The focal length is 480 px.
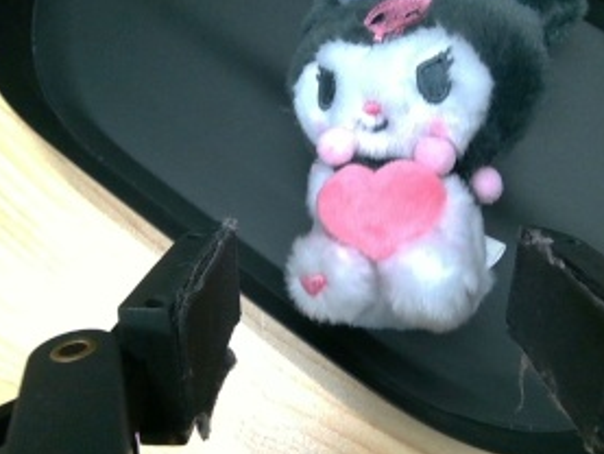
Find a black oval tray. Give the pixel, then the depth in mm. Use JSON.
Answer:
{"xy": [147, 86], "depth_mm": 192}

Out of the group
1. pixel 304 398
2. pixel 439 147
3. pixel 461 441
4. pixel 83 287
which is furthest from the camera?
pixel 83 287

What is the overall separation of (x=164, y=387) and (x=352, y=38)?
0.099m

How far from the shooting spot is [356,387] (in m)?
0.157

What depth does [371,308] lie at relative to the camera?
0.118 meters

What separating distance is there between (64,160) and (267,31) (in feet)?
0.311

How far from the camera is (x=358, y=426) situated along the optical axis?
154 millimetres

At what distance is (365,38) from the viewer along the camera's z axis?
0.126 m

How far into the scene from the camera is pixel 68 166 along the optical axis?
0.639ft

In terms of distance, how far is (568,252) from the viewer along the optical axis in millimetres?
82

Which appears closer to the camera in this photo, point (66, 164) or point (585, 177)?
point (585, 177)

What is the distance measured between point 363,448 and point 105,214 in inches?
5.01

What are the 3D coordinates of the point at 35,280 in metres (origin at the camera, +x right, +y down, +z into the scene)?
(-0.102, 0.021, 0.188)

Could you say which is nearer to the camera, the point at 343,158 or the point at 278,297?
the point at 343,158

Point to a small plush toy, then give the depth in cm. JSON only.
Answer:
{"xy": [387, 164], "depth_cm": 12.0}

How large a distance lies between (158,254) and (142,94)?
6.4cm

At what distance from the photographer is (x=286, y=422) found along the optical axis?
159 millimetres

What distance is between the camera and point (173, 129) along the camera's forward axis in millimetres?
187

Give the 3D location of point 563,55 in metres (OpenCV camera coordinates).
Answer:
(0.091, -0.060, 0.160)
